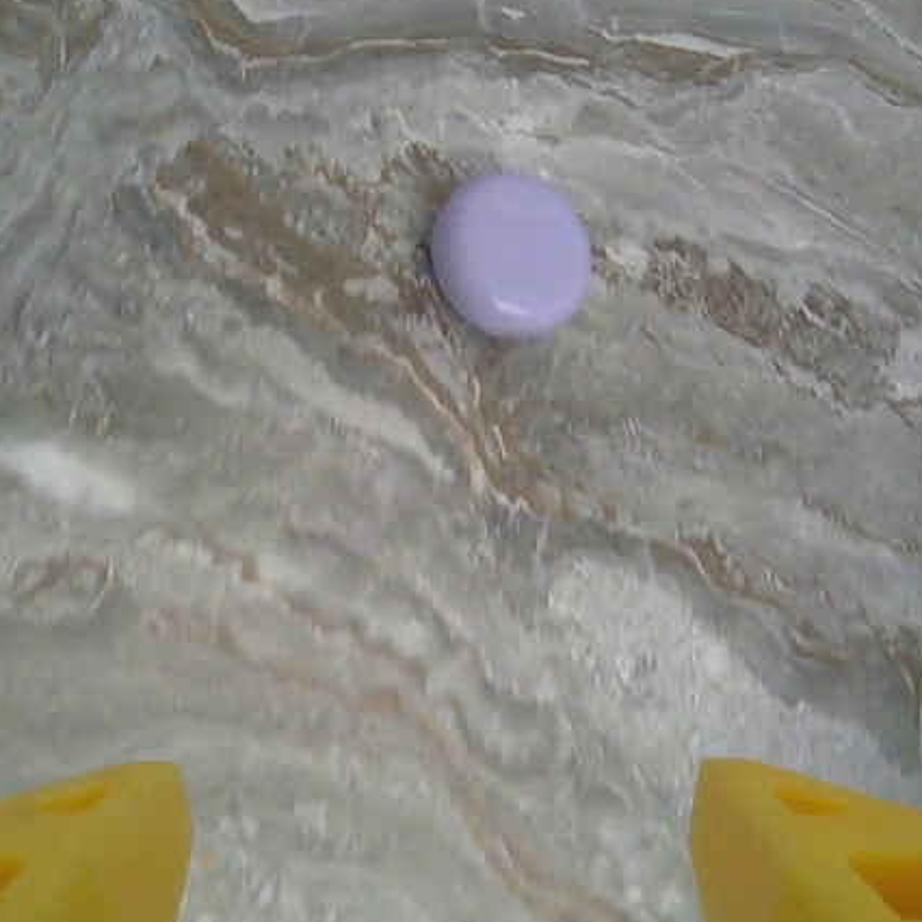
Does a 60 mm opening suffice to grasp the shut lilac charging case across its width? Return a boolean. true
